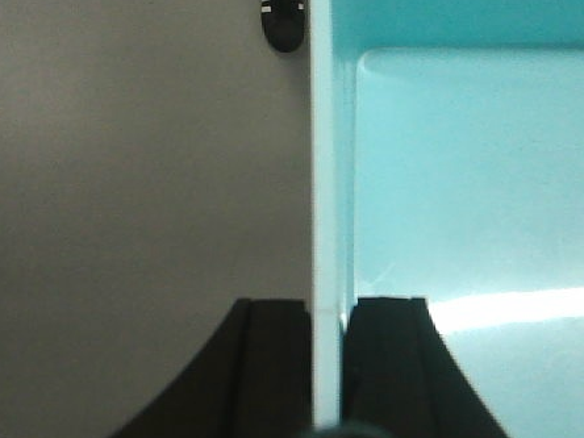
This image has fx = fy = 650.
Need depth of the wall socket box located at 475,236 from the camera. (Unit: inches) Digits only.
no wall socket box in this image

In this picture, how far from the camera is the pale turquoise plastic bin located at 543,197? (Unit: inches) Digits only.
8.3

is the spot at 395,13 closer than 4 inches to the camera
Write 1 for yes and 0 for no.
0

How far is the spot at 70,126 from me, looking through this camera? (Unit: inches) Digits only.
53.8

